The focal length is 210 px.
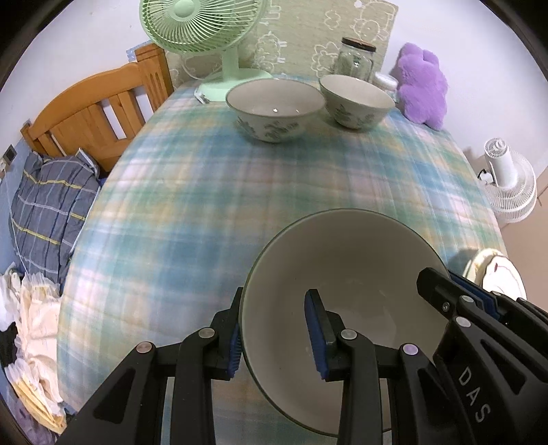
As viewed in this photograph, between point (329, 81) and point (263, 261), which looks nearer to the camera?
point (263, 261)

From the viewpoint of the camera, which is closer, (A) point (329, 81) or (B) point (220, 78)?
(A) point (329, 81)

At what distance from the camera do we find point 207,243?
20.1 centimetres

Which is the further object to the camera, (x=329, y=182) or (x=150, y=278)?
(x=329, y=182)

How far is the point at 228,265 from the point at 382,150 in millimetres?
285

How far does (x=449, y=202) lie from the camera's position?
0.248m

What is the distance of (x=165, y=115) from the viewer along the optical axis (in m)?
0.313

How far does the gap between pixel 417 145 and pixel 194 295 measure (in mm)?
434

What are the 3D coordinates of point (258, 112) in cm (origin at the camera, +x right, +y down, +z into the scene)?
(-2.6, -18.2, 26.2)

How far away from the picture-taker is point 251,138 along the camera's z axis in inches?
10.93

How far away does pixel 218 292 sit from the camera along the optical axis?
18.0 cm

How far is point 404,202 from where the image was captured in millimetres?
238

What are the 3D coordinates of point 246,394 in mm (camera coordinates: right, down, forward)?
(-25, 131, 141)

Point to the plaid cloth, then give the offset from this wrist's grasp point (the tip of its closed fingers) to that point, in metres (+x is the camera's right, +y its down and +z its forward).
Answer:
(240, 177), offset (-0.043, -0.108, 0.111)

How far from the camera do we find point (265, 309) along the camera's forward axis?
0.332 ft

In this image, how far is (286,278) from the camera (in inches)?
4.50

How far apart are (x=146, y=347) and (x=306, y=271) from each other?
3.72 inches

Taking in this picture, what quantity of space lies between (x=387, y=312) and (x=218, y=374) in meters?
0.121
